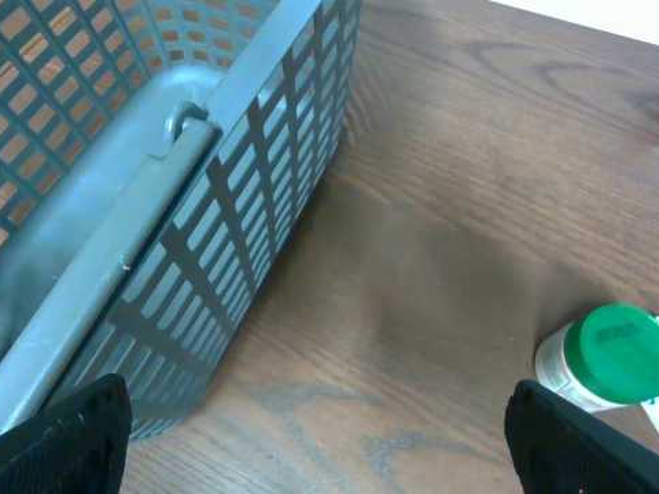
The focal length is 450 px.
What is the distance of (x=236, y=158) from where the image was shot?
210mm

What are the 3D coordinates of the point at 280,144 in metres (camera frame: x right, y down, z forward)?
(-0.029, -0.060, 0.261)

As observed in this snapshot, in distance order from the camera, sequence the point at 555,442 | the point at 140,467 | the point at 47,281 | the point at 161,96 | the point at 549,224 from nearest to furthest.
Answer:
the point at 555,442 < the point at 140,467 < the point at 47,281 < the point at 549,224 < the point at 161,96

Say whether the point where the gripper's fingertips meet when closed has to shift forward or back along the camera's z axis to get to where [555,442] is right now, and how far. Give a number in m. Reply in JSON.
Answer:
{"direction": "back", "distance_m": 0.017}

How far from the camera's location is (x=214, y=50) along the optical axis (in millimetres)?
465

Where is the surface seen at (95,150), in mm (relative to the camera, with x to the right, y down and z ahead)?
(-241, -100, 451)

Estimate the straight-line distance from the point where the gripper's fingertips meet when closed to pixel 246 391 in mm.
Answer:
304

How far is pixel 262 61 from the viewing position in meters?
0.173

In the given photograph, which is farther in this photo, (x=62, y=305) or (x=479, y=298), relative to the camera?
(x=479, y=298)

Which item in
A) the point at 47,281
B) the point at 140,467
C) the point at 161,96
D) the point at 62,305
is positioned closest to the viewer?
the point at 62,305

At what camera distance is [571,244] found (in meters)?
0.429

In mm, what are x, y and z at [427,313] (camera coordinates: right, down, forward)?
(88, 60, 404)

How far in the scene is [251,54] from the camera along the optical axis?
17.3cm

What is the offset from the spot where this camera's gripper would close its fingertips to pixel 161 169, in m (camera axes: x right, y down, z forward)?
(-0.052, -0.059, 0.050)

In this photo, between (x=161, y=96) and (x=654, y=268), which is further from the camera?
(x=161, y=96)

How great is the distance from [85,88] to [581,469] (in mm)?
476

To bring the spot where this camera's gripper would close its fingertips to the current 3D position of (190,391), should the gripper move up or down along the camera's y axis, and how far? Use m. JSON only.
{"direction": "down", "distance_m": 0.070}

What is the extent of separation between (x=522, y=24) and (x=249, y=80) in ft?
1.717

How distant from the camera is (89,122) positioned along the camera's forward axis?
1.441 ft

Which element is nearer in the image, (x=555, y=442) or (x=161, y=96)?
(x=555, y=442)

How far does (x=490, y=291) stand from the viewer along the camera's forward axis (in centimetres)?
41.2

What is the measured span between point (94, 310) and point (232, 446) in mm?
273

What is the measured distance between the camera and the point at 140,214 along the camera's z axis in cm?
13.9

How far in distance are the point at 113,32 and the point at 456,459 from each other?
0.489 meters

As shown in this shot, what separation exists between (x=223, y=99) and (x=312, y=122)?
0.481 ft

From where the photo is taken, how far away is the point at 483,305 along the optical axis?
40.6 cm

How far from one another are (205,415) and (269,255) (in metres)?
0.146
